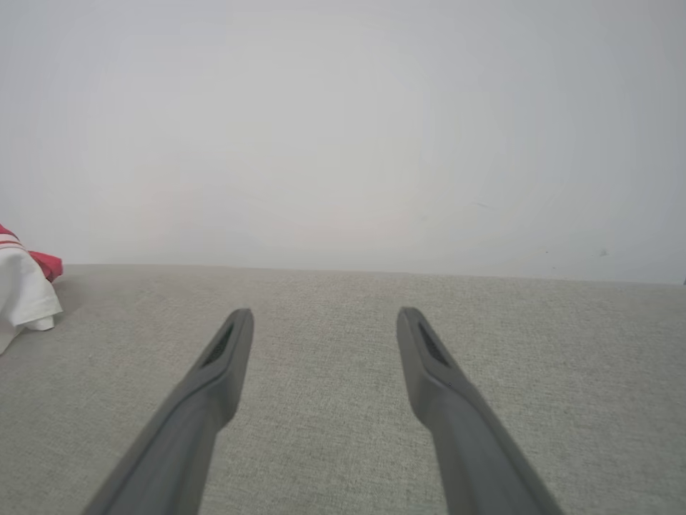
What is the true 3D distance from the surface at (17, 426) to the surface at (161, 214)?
38 cm.
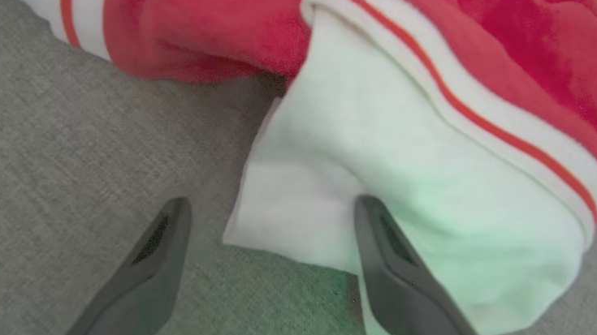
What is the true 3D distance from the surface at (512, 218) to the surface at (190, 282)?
9 cm.
